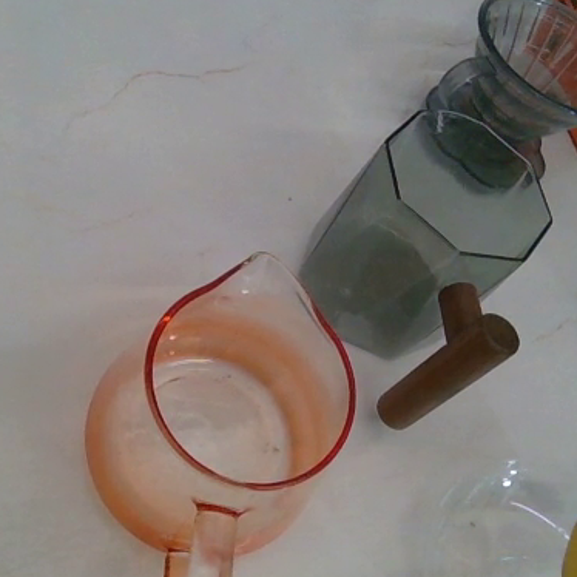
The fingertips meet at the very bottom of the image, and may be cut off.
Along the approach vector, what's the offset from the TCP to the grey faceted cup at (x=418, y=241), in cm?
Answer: 17.5 centimetres
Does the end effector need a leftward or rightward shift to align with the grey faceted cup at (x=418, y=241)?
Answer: right
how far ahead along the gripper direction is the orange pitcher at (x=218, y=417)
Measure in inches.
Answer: 6.7 inches
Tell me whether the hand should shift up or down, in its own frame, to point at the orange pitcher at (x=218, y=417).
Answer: down
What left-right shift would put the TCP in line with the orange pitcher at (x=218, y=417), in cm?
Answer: 1.8 centimetres to the left
